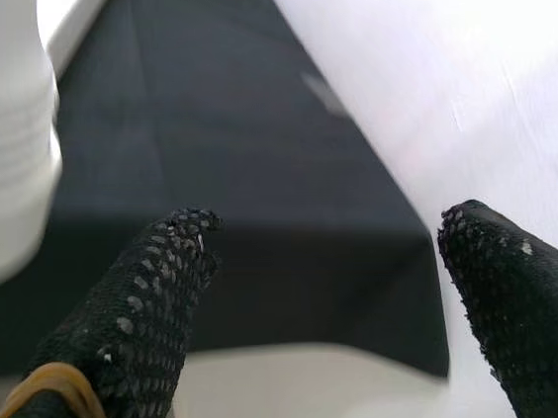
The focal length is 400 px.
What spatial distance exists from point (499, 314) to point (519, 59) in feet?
0.935

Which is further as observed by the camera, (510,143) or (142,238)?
(510,143)

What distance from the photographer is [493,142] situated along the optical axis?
0.999ft

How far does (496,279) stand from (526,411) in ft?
0.074

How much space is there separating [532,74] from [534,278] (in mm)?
278

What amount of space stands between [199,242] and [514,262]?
0.064 m

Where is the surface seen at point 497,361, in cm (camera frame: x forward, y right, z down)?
(7.6, 4.2, 2.9)

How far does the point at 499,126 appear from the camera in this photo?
0.300m

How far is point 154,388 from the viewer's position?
0.065m

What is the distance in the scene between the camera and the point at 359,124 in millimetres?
422

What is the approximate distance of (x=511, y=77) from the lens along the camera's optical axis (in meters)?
0.293

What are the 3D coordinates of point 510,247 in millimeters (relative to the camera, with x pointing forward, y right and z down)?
(74, 44, 7)

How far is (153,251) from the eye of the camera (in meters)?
0.075

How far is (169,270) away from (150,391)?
0.021 meters

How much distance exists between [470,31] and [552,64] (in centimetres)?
7.5

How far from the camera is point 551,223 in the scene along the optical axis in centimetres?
27.2

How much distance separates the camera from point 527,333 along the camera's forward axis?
68mm

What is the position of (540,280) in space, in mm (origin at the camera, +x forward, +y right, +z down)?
(66, 44, 12)

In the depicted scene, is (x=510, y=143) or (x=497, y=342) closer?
(x=497, y=342)

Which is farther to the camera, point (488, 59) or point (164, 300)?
point (488, 59)

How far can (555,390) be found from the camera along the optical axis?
6.2cm
